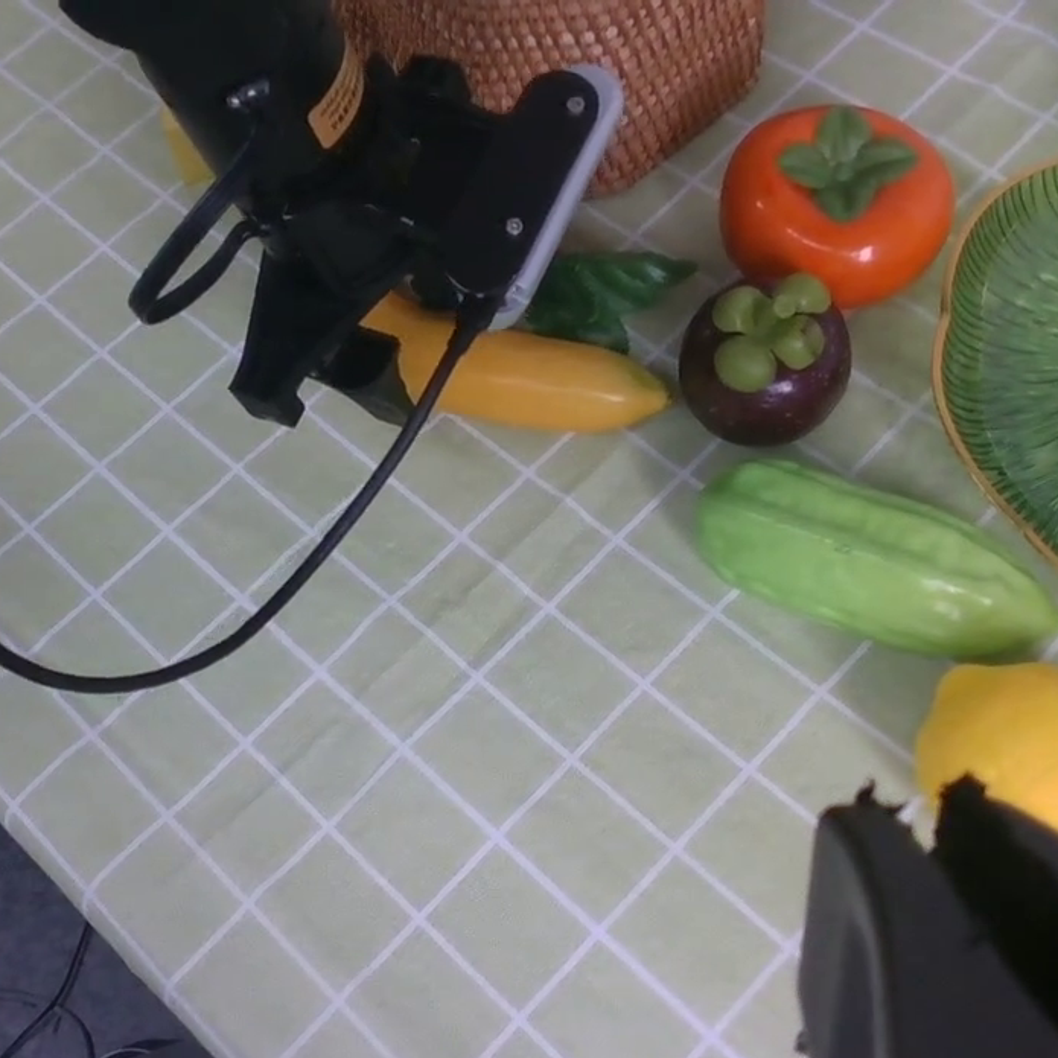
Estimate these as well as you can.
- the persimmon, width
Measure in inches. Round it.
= 3
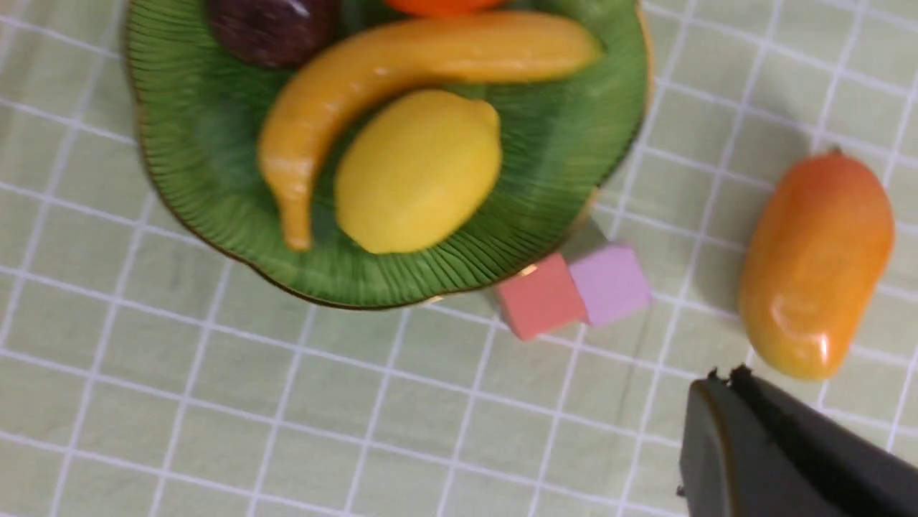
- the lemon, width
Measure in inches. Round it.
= 3
